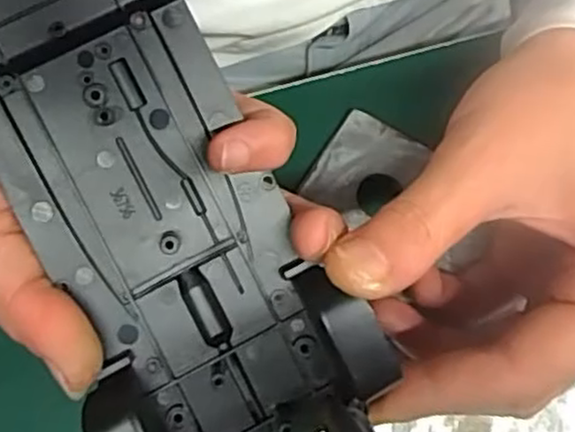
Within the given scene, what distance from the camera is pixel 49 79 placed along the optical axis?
0.188 meters

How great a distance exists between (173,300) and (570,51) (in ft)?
0.472

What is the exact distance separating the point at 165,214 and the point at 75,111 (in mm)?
38

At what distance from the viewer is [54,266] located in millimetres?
196

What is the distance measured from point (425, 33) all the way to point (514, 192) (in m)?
0.280

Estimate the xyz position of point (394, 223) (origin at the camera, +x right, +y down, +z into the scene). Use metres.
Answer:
(0.029, 0.001, 0.193)

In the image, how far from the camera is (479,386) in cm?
20.5

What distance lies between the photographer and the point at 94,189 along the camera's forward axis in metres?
0.194

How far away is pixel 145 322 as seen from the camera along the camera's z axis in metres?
0.202

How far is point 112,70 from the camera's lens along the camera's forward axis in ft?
0.626

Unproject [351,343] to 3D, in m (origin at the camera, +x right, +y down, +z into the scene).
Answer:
(0.017, 0.033, 0.192)

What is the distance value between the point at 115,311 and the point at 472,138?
0.112 m

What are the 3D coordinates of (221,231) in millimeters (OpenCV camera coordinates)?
(-19, 4, 201)

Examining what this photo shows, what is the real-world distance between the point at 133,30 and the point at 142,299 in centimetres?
7.5

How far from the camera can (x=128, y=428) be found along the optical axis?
7.39 inches

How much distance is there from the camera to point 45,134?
0.624 ft

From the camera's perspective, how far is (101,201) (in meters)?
0.195

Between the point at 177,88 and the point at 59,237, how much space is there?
52mm
